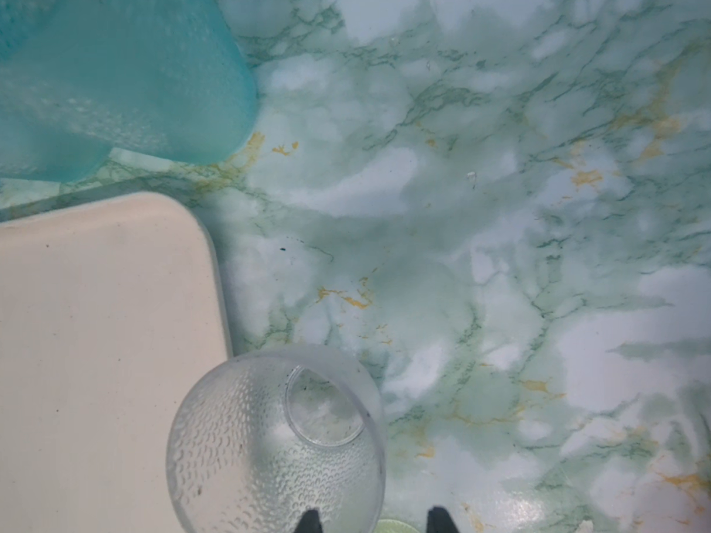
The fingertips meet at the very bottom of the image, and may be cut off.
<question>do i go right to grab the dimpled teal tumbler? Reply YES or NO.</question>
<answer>NO.</answer>
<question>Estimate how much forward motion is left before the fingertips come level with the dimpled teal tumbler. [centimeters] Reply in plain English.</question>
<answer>Around 4.7 centimeters forward.</answer>
